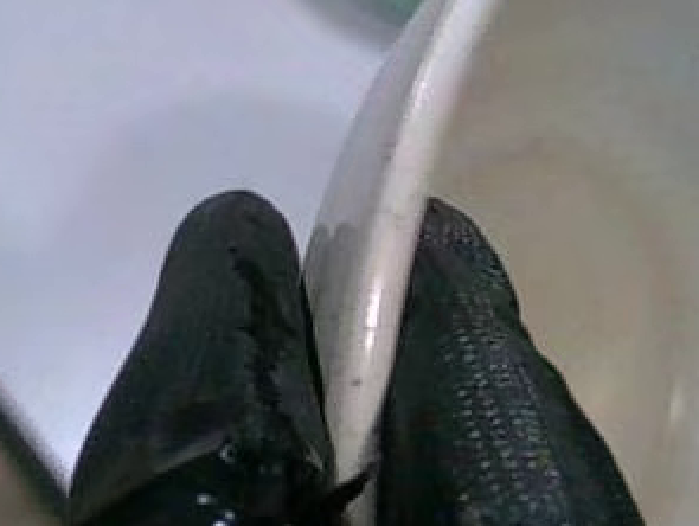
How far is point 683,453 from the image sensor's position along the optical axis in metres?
0.167

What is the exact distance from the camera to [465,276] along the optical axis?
72 millimetres

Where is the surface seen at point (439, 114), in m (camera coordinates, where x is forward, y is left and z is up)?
(0.070, -0.006, 0.011)

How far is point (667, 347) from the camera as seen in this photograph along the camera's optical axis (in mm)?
163

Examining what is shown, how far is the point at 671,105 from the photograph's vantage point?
144 mm

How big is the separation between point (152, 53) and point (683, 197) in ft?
0.762

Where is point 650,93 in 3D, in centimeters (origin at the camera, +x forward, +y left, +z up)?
(14.1, -4.3, 2.5)

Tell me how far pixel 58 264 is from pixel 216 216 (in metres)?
0.200

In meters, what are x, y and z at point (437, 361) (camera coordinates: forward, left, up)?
(0.066, -0.006, -0.006)

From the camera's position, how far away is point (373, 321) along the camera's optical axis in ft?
0.223

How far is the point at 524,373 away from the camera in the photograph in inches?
2.60

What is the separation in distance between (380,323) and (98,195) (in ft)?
0.759

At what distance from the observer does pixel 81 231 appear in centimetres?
27.3

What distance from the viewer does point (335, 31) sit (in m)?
0.401

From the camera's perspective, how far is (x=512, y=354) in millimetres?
67

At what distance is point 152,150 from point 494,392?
25.8cm

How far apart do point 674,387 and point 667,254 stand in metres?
0.023

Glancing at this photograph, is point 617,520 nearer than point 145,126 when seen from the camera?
Yes

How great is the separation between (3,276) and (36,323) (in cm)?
1.7
